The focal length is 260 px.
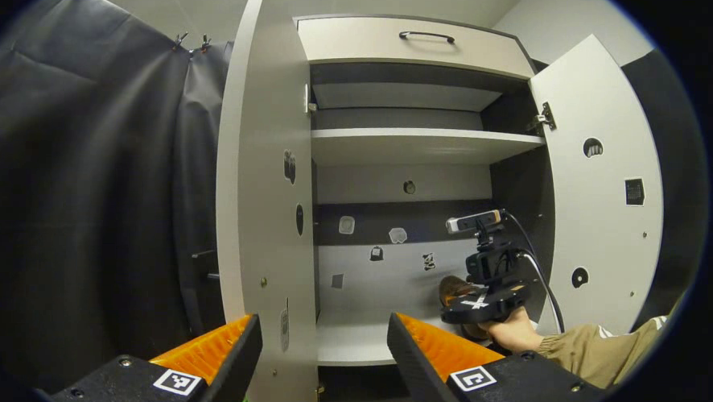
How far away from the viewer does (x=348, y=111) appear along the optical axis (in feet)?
2.264

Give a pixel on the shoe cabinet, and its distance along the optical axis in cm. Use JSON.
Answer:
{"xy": [418, 144], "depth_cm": 49.3}

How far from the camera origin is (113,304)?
35.4cm

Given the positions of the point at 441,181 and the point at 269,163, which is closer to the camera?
the point at 269,163

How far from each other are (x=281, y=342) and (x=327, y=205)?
0.502 m

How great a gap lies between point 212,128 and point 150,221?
36.8 cm

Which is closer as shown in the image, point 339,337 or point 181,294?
point 339,337

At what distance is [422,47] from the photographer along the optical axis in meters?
0.419

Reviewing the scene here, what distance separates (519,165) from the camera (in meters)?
0.546

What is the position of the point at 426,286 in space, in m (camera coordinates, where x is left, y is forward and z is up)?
(-0.199, 0.661, -0.264)

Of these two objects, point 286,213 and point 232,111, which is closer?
point 232,111

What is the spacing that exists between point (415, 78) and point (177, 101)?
716 millimetres

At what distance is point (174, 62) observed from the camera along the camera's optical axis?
585 millimetres

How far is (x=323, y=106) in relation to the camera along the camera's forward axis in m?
0.664

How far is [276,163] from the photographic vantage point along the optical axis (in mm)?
206

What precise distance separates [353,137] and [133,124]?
586 mm

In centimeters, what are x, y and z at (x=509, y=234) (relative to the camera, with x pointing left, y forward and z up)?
(-41.1, 59.3, -9.5)

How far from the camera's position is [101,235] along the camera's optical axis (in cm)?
36.6
